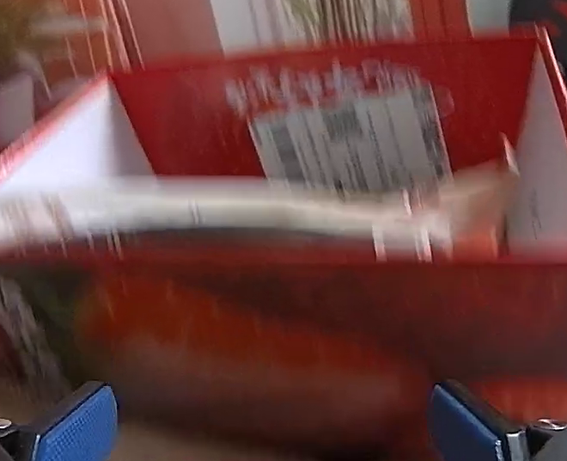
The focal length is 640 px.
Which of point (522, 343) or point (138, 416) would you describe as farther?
point (138, 416)

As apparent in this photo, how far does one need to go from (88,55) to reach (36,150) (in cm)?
50.8

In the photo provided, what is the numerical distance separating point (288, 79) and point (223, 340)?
23.6cm

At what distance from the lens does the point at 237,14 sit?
2.891ft

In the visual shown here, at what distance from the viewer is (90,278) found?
0.257 m

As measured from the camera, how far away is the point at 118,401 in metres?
0.302

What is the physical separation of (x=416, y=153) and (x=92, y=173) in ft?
0.743

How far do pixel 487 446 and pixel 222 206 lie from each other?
161mm

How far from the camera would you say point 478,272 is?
20.4 cm

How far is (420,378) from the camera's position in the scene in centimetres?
23.8

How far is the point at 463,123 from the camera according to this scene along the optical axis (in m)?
0.418

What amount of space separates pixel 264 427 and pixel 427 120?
0.242 m

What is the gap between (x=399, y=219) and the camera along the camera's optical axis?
0.220m

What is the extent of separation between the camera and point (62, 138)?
1.364 feet

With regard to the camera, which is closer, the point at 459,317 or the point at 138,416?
the point at 459,317

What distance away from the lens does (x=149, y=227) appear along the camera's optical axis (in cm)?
25.0

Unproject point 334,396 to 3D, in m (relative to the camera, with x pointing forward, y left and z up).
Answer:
(0.255, -0.021, -0.067)

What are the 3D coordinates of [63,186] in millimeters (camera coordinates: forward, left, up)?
(409, 146, 30)

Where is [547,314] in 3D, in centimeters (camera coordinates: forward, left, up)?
(20.6, -9.0, -2.8)

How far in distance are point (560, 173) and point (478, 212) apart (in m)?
0.085
